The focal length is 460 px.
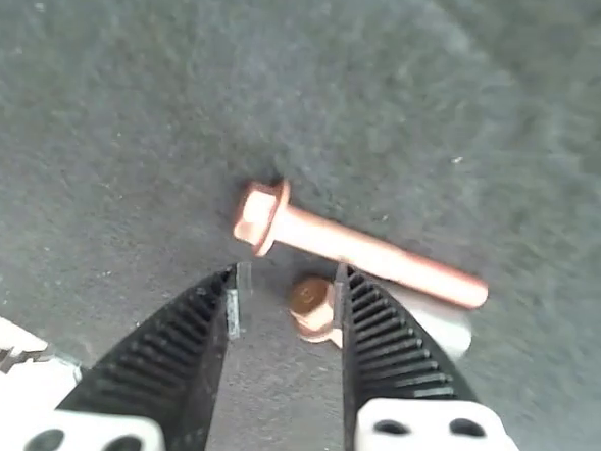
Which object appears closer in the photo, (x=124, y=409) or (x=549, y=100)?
(x=124, y=409)

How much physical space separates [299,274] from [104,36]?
0.090 metres

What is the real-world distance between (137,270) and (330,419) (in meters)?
0.100

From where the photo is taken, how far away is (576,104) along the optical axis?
0.362ft

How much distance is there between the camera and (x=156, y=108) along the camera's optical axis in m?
0.130

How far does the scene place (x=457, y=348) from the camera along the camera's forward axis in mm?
146

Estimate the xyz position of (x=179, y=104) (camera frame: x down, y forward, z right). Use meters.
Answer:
(-0.034, 0.128, -0.034)

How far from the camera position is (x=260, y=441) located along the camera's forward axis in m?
0.213

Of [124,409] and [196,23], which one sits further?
[196,23]

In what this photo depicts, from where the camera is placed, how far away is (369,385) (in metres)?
0.090

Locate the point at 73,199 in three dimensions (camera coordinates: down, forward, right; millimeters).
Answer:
(-9, 154, -76)

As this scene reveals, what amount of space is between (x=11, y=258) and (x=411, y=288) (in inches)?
5.86

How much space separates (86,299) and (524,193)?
6.26 inches

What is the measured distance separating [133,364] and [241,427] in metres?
0.133

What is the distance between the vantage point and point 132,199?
0.149 m

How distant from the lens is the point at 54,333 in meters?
0.197

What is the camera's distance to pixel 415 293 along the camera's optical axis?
0.143 metres

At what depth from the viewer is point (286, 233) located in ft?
0.430

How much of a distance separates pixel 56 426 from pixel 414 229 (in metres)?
0.100

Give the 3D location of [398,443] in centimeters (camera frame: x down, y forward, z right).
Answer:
(3.5, 7.5, 1.6)

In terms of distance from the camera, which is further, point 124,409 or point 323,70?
point 323,70
